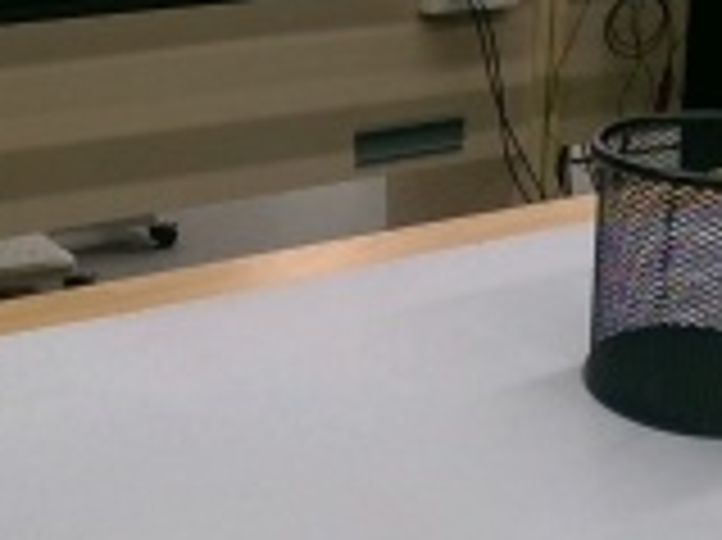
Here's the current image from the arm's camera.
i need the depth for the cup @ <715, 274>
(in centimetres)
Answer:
34.1
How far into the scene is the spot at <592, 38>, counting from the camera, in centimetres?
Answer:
178.7
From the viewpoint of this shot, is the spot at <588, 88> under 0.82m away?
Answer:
Nope
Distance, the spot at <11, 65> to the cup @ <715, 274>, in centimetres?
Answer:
124.8
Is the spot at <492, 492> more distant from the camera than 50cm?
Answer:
Nope
